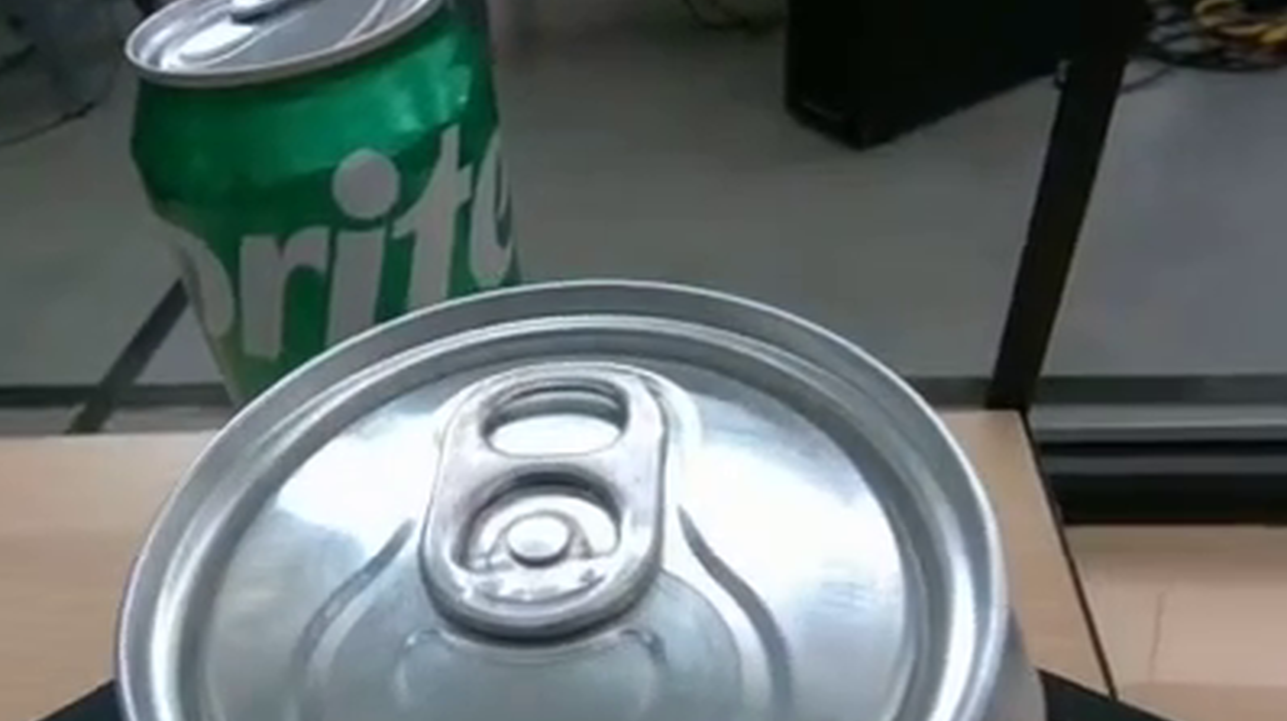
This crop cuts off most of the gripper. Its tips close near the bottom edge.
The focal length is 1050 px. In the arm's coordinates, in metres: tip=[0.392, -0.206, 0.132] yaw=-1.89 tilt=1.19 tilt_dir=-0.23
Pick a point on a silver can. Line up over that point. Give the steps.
Silver can: pixel (561, 664)
Going straight down, the gripper lands at: (607, 688)
Offset right in the image ~ 0.000 m
Offset up in the image ~ -0.023 m (measured parallel to the ground, though from here the point appears above the landing spot)
Image right, in the arm's axes = (cos(yaw), sin(yaw)) = (cos(-1.89), sin(-1.89)) = (-0.314, -0.949)
Image up, in the arm's axes = (-sin(yaw), cos(yaw)) = (0.949, -0.314)
Move = offset right * image right + offset up * image up = 0.000 * (-0.314, -0.949) + (-0.023) * (0.949, -0.314) = (-0.022, 0.007) m
New position = tip + move = (0.392, -0.206) + (-0.022, 0.007) = (0.370, -0.199) m
Distance to move = sqrt((-0.022)**2 + 0.007**2) = 0.023 m
Lined up to begin with (within 0.02 m)? 0.023 >= 0.02, so no
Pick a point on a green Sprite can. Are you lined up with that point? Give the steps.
Green Sprite can: pixel (334, 163)
Going straight down, the gripper lands at: (607, 688)
Offset right in the image ~ -0.035 m
Offset up in the image ~ 0.093 m
Image right, in the arm's axes = (cos(yaw), sin(yaw)) = (cos(-1.89), sin(-1.89)) = (-0.314, -0.949)
Image up, in the arm's axes = (-sin(yaw), cos(yaw)) = (0.949, -0.314)
Move = offset right * image right + offset up * image up = -0.035 * (-0.314, -0.949) + 0.093 * (0.949, -0.314) = (0.099, 0.004) m
New position = tip + move = (0.392, -0.206) + (0.099, 0.004) = (0.491, -0.202) m
Distance to move = sqrt(0.099**2 + 0.004**2) = 0.099 m
Lined up (within 0.02 m)? 0.099 >= 0.02, so no
